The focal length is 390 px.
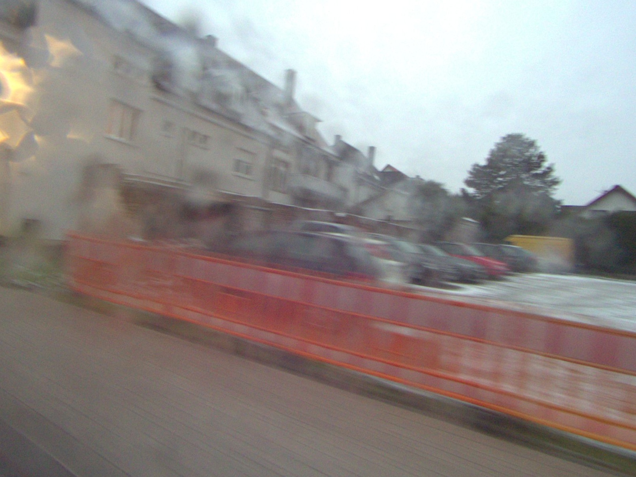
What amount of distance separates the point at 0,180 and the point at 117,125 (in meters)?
4.40

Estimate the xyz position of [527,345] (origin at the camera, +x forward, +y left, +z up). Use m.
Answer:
(3.50, -1.86, -0.92)

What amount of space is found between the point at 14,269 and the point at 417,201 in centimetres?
2070

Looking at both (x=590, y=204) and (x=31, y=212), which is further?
(x=590, y=204)

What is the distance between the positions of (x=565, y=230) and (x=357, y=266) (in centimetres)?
2690

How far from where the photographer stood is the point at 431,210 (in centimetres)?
2351

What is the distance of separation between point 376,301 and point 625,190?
46.8m

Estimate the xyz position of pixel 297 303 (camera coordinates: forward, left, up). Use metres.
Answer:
(4.65, 0.24, -0.75)

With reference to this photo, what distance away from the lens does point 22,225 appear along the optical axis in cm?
1237

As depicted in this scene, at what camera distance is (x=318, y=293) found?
176 inches

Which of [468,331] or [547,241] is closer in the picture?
[468,331]

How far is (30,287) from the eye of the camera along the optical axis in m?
6.80

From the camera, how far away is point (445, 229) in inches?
957

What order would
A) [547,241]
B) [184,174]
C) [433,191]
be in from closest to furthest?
[184,174], [433,191], [547,241]

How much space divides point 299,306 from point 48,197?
12.3 meters

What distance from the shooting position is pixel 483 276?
51.4 ft

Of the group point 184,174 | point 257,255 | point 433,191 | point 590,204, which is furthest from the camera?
point 590,204

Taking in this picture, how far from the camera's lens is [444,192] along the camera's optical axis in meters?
23.4

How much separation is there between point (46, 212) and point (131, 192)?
261 inches

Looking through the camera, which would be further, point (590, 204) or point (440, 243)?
point (590, 204)

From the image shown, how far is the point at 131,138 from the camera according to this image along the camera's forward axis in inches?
635

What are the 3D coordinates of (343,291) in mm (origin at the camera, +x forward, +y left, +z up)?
(4329, -276, -572)

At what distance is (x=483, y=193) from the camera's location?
4704 cm
